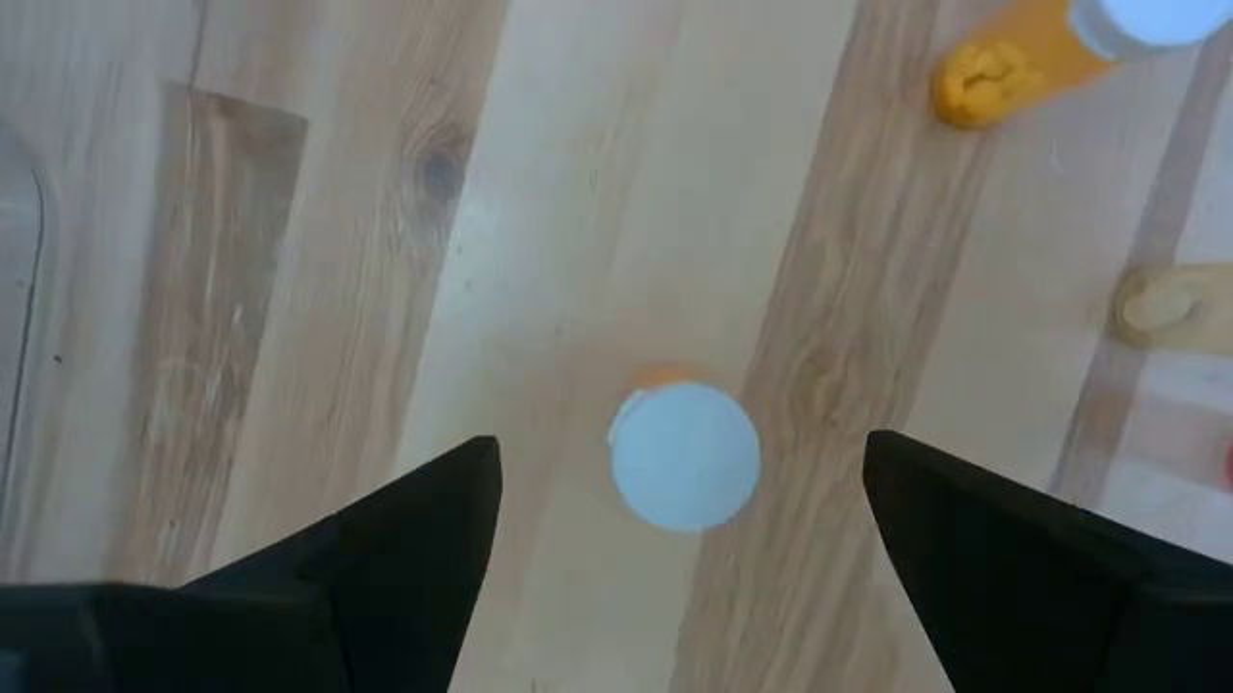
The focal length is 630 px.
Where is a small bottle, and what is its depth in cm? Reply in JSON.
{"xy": [1050, 45], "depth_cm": 12.1}
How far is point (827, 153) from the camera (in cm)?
16.7
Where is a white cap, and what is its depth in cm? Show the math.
Position in the image: (682, 436)
Edge pixels: (683, 382), (683, 530)
Size in pixels = 530 − 382 = 148 px
Physical size ≈ 2.6 cm
Distance from the camera = focal length × physical size / size in pixels = 630 × 2.6 / 148 = 11.1 cm
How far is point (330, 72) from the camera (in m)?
0.165
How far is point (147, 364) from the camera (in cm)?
17.2
